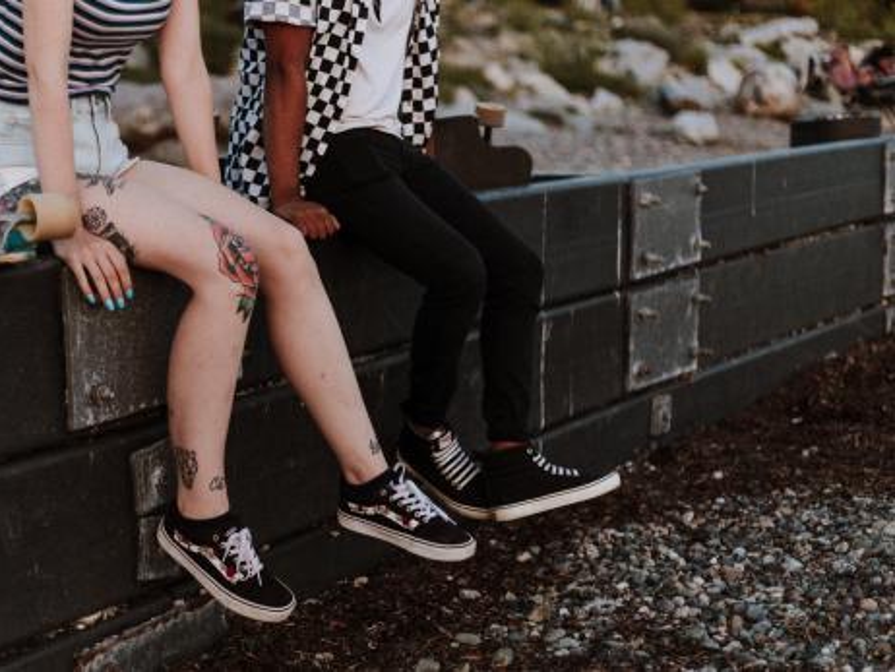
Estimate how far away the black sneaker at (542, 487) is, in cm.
408.2
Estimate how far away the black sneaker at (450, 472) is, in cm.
413.7
